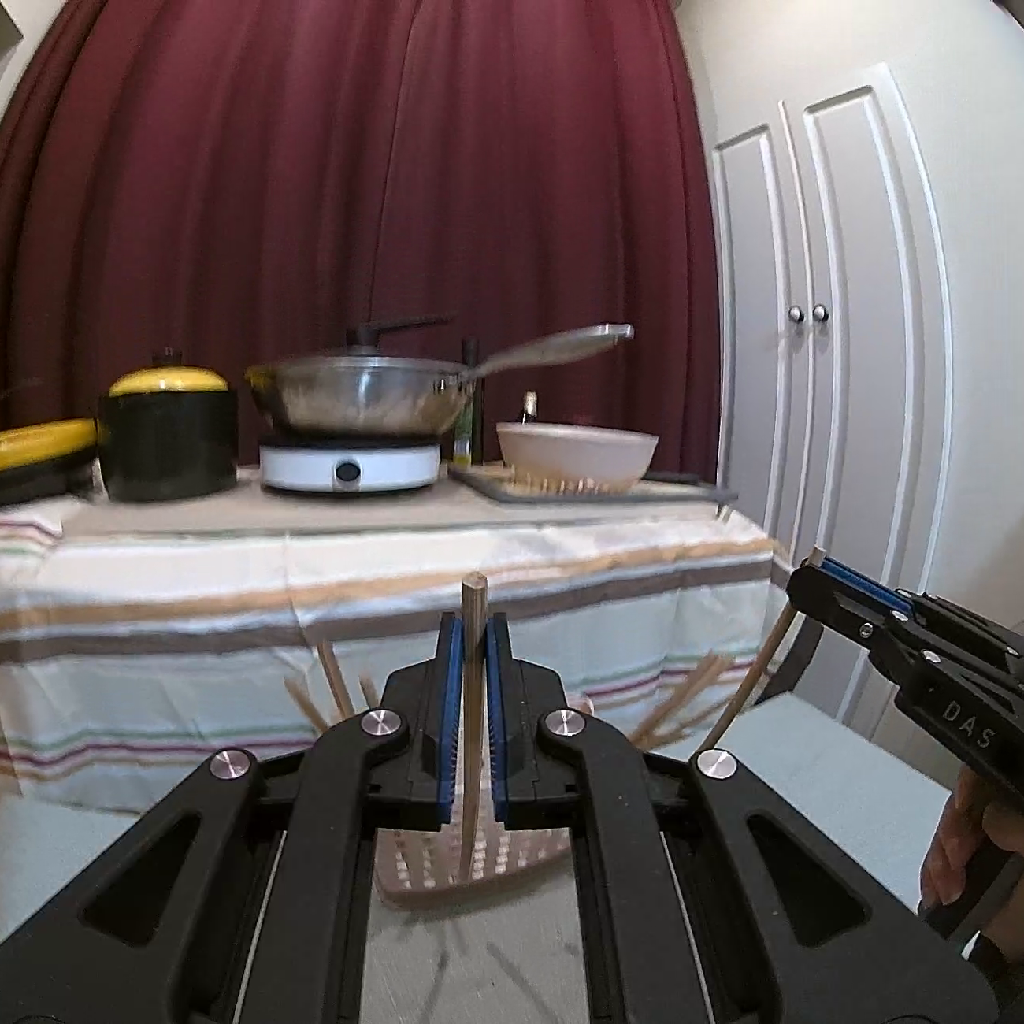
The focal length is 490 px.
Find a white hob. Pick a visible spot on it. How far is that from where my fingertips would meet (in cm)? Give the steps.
Where the fingertips would meet: pixel (474, 636), depth ≈ 13.1 cm
White hob: pixel (292, 464), depth ≈ 54.7 cm
Ahead = object depth − fingertip depth = 54.7 − 13.1 = 41.6 cm
Right of the fingertips ≈ -21.6 cm
Down from the fingertips ≈ -8.9 cm
Distance = √(ahead² + right² + down²) = √(41.6² + (-21.6)² + (-8.9)²) = 47.7 cm
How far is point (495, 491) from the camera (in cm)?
61.9
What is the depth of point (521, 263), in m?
0.95
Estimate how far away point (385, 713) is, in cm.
8.1
